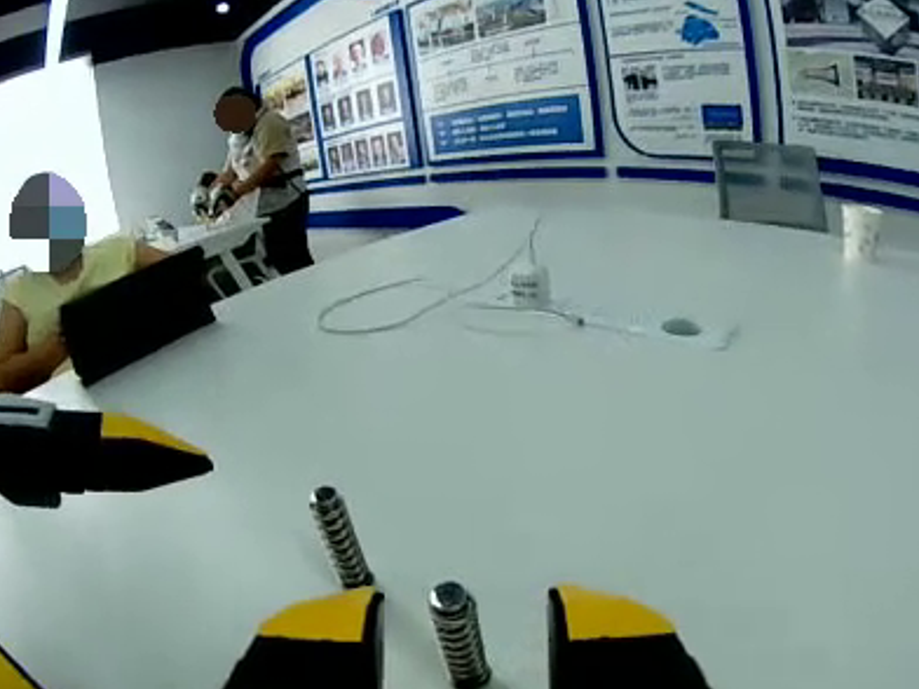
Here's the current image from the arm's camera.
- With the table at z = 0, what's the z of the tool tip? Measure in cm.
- The fingertips are 7.3 cm off the table.
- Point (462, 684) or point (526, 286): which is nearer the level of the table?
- The one that's lower is point (462, 684).
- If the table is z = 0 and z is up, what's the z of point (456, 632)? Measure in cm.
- Point (456, 632) is 4.3 cm above the table.
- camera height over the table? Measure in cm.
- The lens's height over the table is 18.2 cm.
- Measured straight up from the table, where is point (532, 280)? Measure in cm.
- Point (532, 280) is 3.4 cm above the table.
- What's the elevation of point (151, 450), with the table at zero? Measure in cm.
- Relative to the table, the height of point (151, 450) is 9.9 cm.
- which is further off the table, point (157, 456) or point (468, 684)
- Of point (157, 456) and point (468, 684), point (157, 456) is higher.
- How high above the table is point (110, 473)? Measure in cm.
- Point (110, 473) is 9.7 cm above the table.
